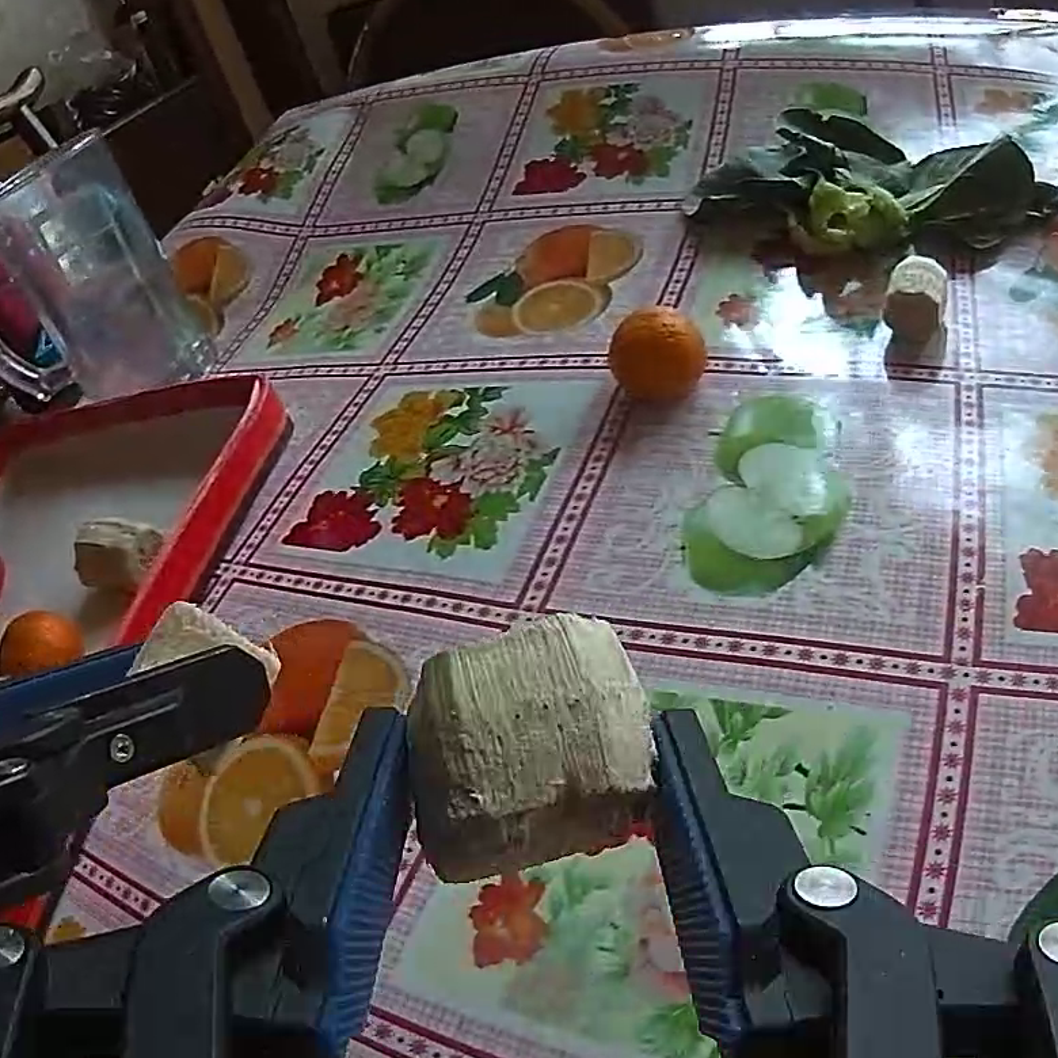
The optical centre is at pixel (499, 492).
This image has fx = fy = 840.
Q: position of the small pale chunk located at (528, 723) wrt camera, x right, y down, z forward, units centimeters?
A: (0.1, 2.6, 10.4)
